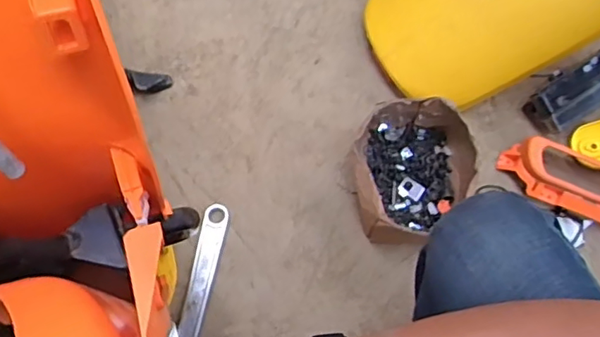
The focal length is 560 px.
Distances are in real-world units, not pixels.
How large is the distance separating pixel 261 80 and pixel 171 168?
0.214 m

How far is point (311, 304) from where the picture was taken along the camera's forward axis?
0.821 metres

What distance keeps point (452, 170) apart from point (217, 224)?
1.224 feet

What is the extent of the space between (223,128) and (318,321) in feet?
1.133

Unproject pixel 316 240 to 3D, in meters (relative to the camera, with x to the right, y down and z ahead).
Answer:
(0.025, 0.114, 0.873)

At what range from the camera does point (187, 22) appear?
98.4 cm

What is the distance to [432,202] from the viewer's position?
0.866 m

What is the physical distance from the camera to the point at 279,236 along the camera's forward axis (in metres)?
0.875

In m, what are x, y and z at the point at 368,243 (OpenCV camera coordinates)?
(0.104, 0.115, 0.858)

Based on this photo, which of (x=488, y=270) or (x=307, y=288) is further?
(x=307, y=288)

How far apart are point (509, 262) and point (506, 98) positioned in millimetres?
610

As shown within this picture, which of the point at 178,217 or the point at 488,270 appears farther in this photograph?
the point at 178,217

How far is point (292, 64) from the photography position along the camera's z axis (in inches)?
38.14

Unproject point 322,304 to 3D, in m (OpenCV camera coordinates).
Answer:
(0.033, 0.201, 0.819)

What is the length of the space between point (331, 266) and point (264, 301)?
114mm

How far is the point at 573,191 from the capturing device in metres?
0.833

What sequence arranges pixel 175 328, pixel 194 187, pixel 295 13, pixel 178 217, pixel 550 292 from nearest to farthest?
pixel 550 292 → pixel 178 217 → pixel 175 328 → pixel 194 187 → pixel 295 13

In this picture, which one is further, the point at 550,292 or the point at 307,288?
the point at 307,288

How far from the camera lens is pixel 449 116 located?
0.851m

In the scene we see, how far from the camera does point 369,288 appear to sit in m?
0.867

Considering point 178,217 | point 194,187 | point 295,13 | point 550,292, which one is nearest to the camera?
point 550,292

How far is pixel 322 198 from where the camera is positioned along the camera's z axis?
890 mm

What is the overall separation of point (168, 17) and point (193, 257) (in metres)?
0.424
